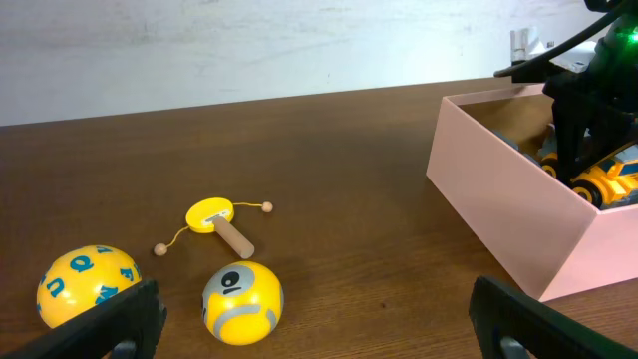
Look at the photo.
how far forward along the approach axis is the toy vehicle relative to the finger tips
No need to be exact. About 0.18m
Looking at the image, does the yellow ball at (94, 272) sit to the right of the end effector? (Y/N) N
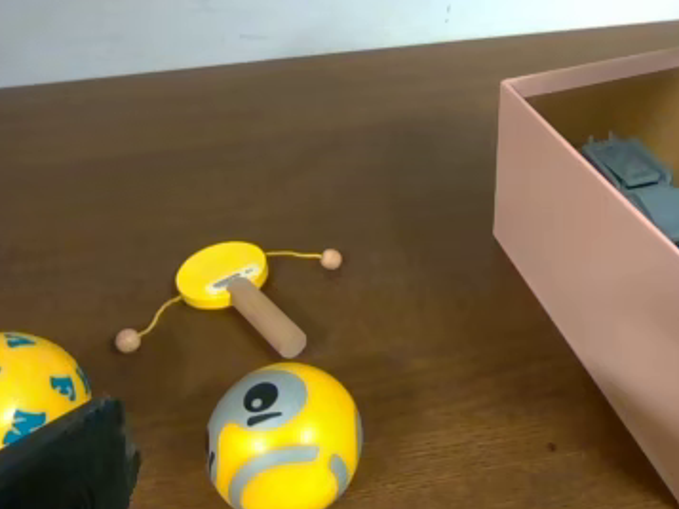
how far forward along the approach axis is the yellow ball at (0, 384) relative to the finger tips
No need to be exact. About 0.10m
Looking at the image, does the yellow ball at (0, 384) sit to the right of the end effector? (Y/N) N
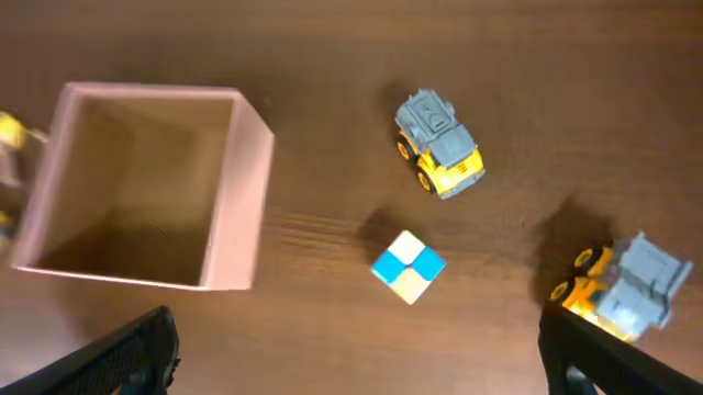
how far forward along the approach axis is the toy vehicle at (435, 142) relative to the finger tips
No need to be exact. About 0.26m
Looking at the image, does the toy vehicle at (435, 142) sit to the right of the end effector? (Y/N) Y
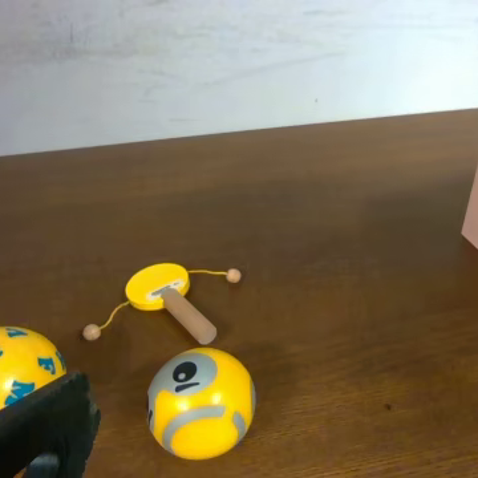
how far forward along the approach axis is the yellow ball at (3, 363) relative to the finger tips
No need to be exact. About 0.10m
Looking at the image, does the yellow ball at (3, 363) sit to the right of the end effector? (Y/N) N
